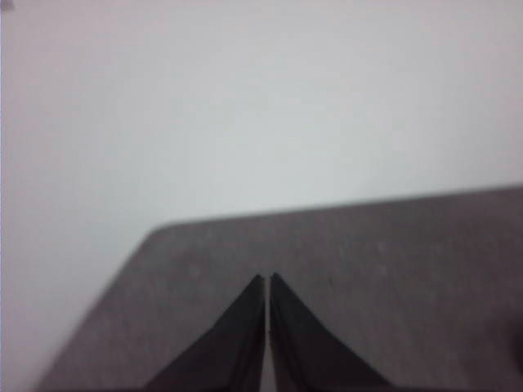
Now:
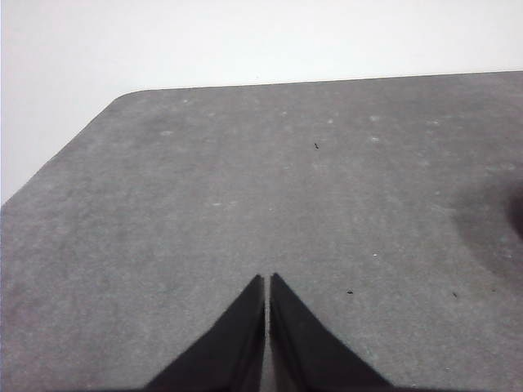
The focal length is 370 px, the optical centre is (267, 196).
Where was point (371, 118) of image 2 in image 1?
[378, 247]
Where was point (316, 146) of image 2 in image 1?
[330, 282]
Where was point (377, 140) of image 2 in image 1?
[385, 272]
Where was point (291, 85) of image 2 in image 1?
[304, 212]
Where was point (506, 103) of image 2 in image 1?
[503, 225]
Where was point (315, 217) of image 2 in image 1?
hidden
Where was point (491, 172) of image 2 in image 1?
[493, 307]
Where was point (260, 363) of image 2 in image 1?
on the gripper
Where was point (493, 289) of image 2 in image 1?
out of view
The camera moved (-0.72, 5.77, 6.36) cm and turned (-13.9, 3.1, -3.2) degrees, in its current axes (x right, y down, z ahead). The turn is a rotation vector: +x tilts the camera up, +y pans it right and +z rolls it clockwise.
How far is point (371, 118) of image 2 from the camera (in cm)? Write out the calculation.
Same point in image 1: (378, 247)
Lens distortion: small
Corrected for the turn = (378, 247) rotated by (13.9, -3.1, 3.2) degrees = (355, 162)
Disparity in y = 162 - 118 = 44 px
Pixels from centre = 162 - 196 = -34 px
Depth = (focal length * move down - pixels from centre * move ahead) / disparity = (370 * 5.77 - (-34) * 6.36) / 44 = (2134.9 - (-216.24)) / 44 = 2351.14 / 44 = 53.4 cm
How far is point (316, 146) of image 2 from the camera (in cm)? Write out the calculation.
Same point in image 1: (330, 282)
Lens distortion: small
Corrected for the turn = (330, 282) rotated by (13.9, -3.1, 3.2) degrees = (306, 193)
Disparity in y = 193 - 146 = 47 px
Pixels from centre = 193 - 196 = -3 px
Depth = (focal length * move down - pixels from centre * move ahead) / disparity = (370 * 5.77 - (-3) * 6.36) / 47 = (2134.9 - (-19.08)) / 47 = 2153.98 / 47 = 45.8 cm
